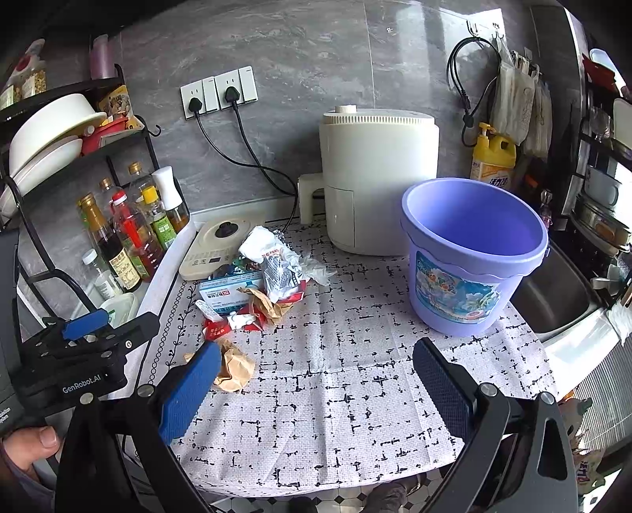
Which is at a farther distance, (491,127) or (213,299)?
(491,127)

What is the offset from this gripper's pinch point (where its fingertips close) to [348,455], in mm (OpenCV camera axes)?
(35, 162, 74)

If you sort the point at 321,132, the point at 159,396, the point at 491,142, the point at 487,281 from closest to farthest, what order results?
1. the point at 159,396
2. the point at 487,281
3. the point at 321,132
4. the point at 491,142

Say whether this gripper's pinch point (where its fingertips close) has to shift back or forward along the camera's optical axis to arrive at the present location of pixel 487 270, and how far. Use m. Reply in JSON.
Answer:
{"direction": "forward", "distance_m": 0.052}

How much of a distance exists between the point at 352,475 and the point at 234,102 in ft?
2.159

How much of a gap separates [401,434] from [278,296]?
23.6 centimetres

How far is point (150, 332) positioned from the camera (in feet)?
0.460

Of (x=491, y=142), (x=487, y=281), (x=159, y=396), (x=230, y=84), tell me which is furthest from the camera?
(x=491, y=142)

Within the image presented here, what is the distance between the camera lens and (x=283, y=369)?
29.6 cm

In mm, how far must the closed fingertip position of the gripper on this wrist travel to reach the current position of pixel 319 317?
233

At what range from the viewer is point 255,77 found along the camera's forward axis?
1.289 ft

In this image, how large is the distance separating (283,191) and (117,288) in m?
0.473

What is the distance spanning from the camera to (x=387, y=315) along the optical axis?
346 millimetres

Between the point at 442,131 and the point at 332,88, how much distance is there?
295 mm

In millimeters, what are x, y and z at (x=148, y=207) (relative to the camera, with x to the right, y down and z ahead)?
(-378, -142, 442)

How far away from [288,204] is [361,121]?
1.080ft

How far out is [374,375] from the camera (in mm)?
278

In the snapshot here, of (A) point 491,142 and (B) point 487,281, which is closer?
(B) point 487,281

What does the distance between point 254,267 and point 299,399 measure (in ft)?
0.743

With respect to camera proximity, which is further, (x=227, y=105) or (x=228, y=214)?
(x=228, y=214)

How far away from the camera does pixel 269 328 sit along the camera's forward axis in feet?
1.159

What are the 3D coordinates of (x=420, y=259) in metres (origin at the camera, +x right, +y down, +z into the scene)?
(0.120, -0.013, 0.261)

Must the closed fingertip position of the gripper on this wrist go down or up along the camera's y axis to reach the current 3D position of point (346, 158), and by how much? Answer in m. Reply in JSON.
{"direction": "up", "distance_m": 0.204}

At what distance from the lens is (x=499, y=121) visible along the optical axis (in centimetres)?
39.0

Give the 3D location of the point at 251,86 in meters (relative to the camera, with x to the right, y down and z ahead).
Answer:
(-0.138, -0.395, 0.398)

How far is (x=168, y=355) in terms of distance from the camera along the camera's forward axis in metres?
0.322

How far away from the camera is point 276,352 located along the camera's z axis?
0.320m
